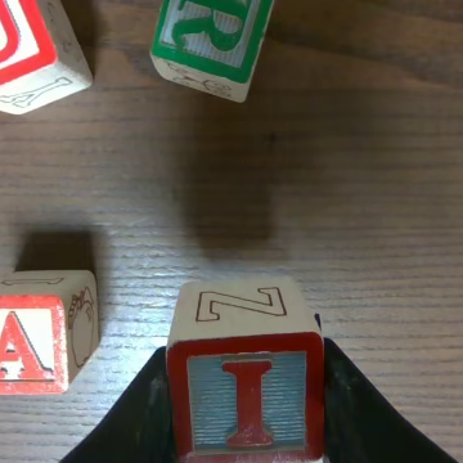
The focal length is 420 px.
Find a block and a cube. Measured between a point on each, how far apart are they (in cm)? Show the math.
Block: pixel (28, 317), depth ~ 11.9 cm
Cube: pixel (246, 345), depth ~ 8.0 cm
Offset across the image ~ 6.2 cm
Depth offset = 11.9 - 8.0 = 3.9 cm
Distance = sqrt(offset across the image**2 + depth offset**2) = sqrt(6.2**2 + 3.9**2) = 7.3 cm
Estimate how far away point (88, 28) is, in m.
0.137
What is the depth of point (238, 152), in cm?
14.4
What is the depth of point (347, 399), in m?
0.069
